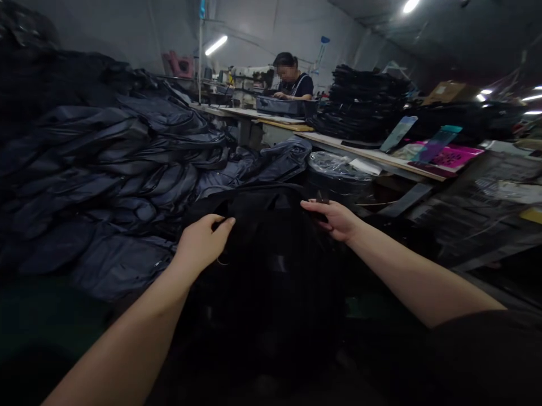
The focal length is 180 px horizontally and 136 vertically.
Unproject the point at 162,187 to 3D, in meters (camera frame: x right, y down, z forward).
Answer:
(-0.633, -0.119, 1.001)

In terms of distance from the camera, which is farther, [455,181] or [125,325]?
[455,181]

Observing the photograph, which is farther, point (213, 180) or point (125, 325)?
point (213, 180)

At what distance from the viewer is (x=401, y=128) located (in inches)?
33.87

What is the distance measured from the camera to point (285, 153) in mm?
921

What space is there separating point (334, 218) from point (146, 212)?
1040 millimetres

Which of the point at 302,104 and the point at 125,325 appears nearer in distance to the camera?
the point at 125,325

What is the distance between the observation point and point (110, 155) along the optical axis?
37.51 inches

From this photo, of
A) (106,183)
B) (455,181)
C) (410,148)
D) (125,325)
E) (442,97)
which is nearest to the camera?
(125,325)

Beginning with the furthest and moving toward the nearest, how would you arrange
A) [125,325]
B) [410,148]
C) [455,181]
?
1. [455,181]
2. [410,148]
3. [125,325]

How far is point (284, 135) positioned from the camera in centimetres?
122.5

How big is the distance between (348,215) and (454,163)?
0.944m

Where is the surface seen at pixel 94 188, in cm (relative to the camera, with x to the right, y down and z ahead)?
(-101.9, -11.2, 96.4)

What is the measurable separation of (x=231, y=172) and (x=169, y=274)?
1.139 meters

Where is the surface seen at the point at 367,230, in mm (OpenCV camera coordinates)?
(151, 58, 292)

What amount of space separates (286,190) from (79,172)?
4.306ft

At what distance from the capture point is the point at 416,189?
86.3 centimetres

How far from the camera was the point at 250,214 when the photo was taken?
1.076 feet

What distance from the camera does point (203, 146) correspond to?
1.138 meters

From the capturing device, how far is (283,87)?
1765 millimetres

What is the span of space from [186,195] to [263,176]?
49.8 cm

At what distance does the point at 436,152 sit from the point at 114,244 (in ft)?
5.252

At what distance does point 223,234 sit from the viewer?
274 mm
